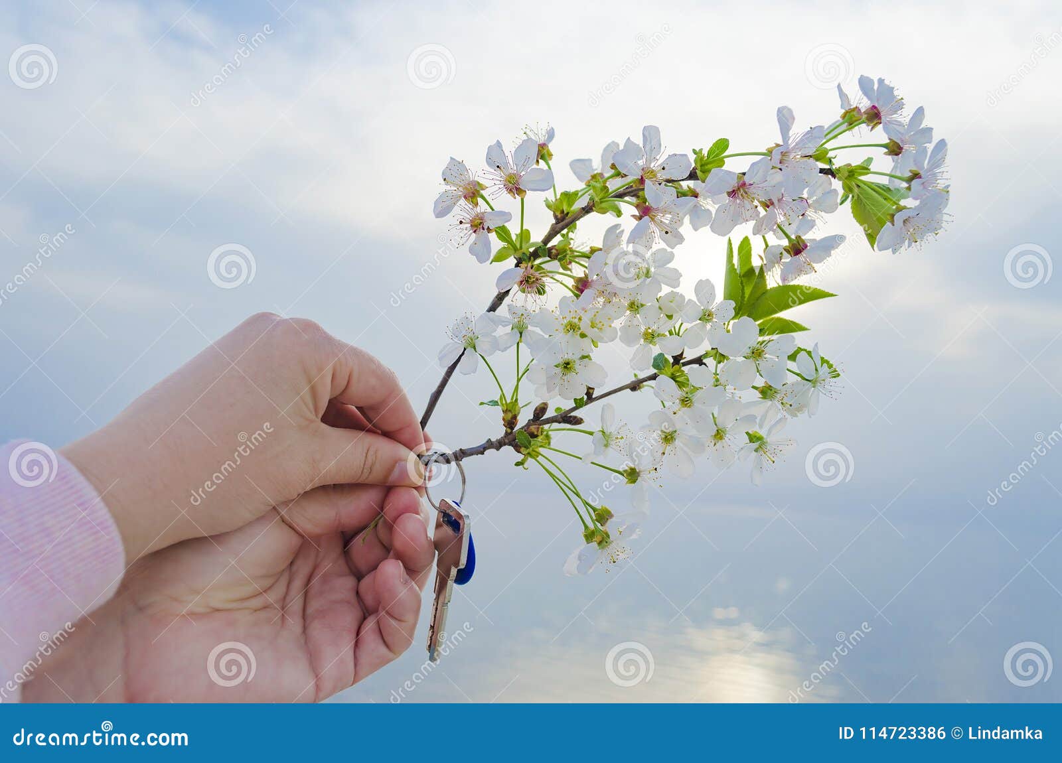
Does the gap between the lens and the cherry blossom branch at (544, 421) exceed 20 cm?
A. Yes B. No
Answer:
A.
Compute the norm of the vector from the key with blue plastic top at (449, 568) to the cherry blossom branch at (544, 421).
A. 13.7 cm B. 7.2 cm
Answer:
B.
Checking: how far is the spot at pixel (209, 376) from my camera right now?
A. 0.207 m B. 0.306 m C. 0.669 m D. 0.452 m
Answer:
B.
